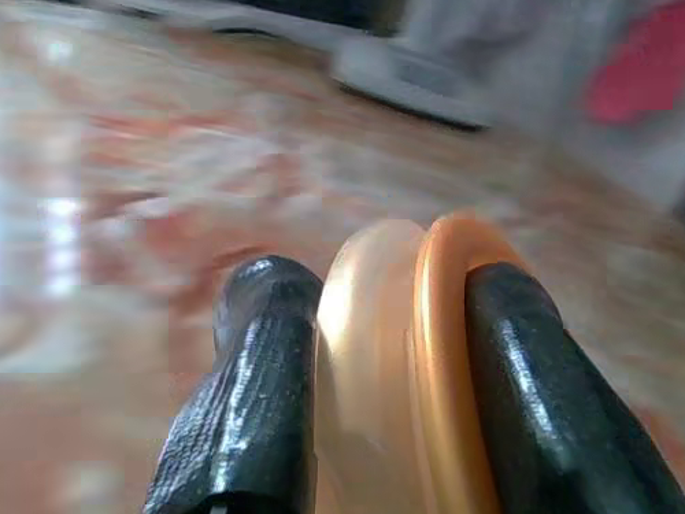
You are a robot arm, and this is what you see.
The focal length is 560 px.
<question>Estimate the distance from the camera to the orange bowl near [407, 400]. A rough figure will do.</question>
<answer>73 mm</answer>
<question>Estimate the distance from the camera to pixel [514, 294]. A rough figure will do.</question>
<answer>77 mm</answer>
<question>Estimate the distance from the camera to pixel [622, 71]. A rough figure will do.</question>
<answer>847 mm</answer>
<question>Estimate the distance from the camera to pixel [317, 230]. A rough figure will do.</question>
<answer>379 mm</answer>
